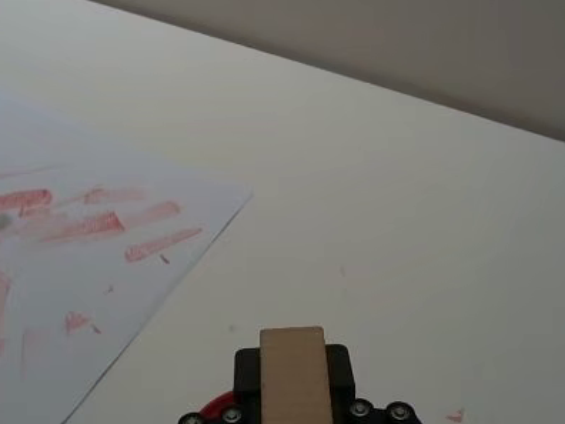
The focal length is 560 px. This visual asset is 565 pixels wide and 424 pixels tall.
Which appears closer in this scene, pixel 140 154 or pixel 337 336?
pixel 337 336

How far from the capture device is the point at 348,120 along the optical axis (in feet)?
1.186

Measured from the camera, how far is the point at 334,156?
34.0 centimetres

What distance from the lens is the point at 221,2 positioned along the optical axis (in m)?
0.431

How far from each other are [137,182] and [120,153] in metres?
0.028

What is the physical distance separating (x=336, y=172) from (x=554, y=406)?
165mm

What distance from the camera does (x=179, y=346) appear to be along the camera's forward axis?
258 mm

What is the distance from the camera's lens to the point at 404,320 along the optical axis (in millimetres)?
268

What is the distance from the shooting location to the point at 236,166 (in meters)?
0.334

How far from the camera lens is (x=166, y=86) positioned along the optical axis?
38.6 cm

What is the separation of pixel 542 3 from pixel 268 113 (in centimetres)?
17.1

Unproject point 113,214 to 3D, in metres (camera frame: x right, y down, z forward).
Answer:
(-0.093, 0.002, 0.309)

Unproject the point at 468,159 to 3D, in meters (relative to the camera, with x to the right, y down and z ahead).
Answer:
(0.111, -0.031, 0.335)

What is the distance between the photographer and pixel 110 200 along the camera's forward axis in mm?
315

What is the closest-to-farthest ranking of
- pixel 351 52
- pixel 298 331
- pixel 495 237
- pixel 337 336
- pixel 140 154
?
pixel 298 331
pixel 337 336
pixel 495 237
pixel 140 154
pixel 351 52

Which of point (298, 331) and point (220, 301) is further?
point (220, 301)

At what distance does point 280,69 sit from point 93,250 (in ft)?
0.627

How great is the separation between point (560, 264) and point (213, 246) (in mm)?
178

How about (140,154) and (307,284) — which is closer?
(307,284)

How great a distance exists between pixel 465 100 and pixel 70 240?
263mm

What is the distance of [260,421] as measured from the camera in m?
0.141

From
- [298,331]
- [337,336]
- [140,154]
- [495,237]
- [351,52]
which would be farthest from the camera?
[351,52]

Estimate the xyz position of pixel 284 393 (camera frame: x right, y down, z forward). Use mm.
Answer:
(1, 47, 144)
